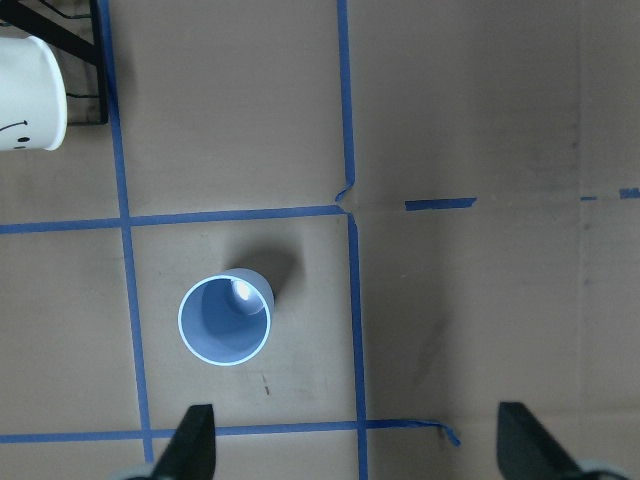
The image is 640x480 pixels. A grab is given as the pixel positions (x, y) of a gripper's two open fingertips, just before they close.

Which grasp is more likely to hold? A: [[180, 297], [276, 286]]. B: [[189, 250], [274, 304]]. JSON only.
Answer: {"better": "A", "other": "finger_hits_object"}

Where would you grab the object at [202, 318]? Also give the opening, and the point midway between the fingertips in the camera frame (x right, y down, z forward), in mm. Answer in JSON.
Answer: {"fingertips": [[192, 281], [271, 341]], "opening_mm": 90, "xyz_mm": [-84, 66, 421]}

